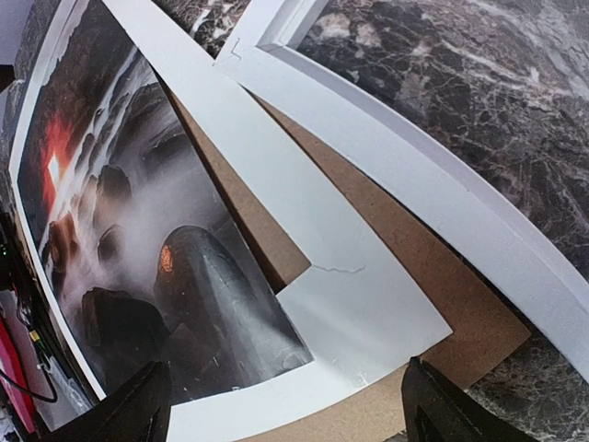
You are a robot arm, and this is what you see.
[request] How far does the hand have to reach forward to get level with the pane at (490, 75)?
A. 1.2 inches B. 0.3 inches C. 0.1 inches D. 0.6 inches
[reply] A
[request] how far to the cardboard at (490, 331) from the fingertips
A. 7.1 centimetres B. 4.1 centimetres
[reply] A
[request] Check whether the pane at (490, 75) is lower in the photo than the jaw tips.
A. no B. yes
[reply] A
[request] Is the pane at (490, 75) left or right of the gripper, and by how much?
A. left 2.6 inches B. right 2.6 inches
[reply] B
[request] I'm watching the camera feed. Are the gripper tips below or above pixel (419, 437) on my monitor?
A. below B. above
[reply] B
